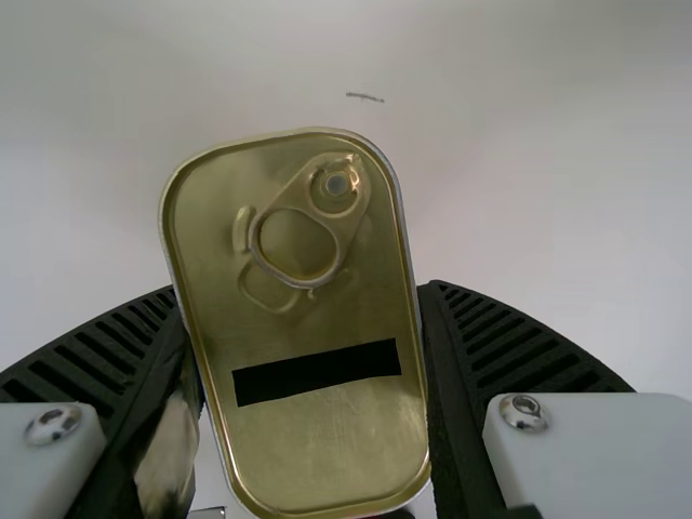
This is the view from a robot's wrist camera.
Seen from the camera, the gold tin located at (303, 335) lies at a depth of 10.3 cm.
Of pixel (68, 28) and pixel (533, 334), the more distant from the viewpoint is pixel (68, 28).
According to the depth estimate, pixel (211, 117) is 22.5 cm from the camera.
